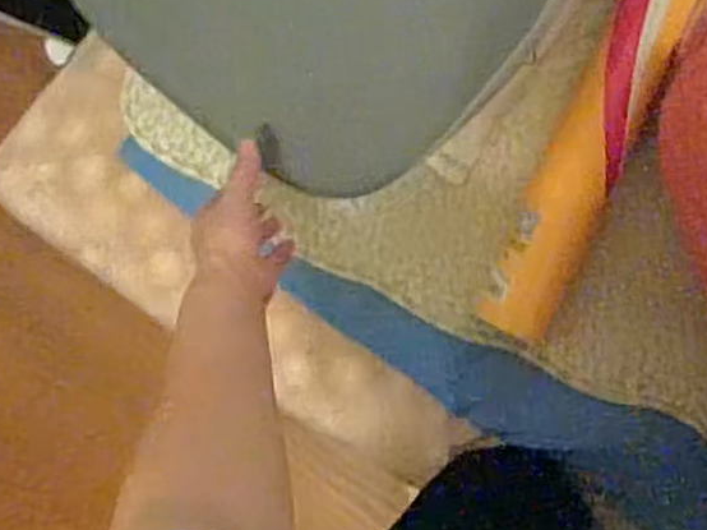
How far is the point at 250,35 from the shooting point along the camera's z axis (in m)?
0.681

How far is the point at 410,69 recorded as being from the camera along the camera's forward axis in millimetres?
716

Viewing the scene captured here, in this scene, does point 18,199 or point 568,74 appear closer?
point 568,74

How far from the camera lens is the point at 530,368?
2.579 feet

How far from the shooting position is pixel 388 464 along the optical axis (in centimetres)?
80.9

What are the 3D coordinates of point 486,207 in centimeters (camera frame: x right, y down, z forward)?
(12.2, -5.3, 77.7)

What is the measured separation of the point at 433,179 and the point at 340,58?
0.147m

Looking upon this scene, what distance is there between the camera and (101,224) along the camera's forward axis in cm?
84.7

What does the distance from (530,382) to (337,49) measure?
34.3cm

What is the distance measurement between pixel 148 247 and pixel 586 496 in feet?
1.488

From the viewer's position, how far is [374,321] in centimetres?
80.7

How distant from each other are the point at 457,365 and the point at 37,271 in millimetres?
523

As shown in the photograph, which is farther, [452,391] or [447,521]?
[452,391]

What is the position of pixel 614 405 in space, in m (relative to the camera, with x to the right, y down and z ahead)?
(0.234, 0.124, 0.781)

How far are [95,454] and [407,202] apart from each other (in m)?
0.545

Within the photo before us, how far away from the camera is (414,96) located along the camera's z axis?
72.3cm

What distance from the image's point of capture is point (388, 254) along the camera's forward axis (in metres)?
0.798

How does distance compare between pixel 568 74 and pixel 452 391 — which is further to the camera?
pixel 452 391

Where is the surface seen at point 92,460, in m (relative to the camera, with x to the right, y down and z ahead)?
(-0.310, 0.228, 1.090)

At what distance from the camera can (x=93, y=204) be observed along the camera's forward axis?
84.6 centimetres

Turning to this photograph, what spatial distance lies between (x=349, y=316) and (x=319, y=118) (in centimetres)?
19.6
